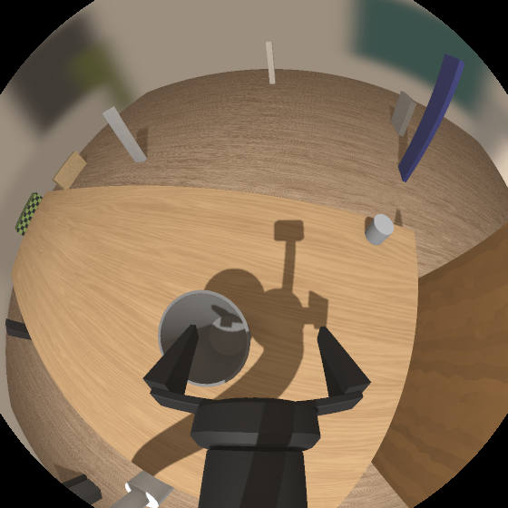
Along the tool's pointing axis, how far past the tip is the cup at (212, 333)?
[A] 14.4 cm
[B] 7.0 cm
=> [B] 7.0 cm
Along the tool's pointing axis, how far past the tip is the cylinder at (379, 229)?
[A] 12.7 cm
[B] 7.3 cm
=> [A] 12.7 cm
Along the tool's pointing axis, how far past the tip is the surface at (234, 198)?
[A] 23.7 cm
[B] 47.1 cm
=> [A] 23.7 cm
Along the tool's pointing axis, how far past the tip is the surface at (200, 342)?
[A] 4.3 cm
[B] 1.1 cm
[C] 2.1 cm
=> [A] 4.3 cm
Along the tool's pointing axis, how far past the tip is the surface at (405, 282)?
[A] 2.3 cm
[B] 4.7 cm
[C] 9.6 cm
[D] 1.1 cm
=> [C] 9.6 cm
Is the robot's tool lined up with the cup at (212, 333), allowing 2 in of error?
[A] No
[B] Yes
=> [A] No
